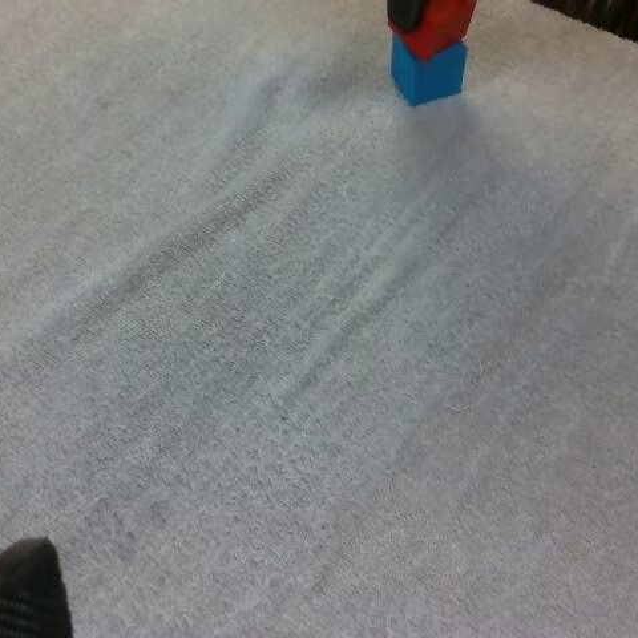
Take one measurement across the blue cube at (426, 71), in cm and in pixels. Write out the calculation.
True span ≈ 5.0 cm
Opposite edges: (391, 68), (462, 76)
Apparent span = sqrt((462 - 391)^2 + (76 - 68)^2) = 71 px
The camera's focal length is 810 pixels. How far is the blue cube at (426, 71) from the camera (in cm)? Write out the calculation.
Depth = focal length * true span / apparent span = 810 * 5.0 / 71 = 57.0 cm
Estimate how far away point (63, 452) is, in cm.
41.6
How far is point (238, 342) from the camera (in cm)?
45.3
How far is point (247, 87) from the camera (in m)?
0.568
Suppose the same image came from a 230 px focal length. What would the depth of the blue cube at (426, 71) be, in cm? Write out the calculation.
Depth = focal length * true span / apparent span = 230 * 5.0 / 71 = 16.2 cm
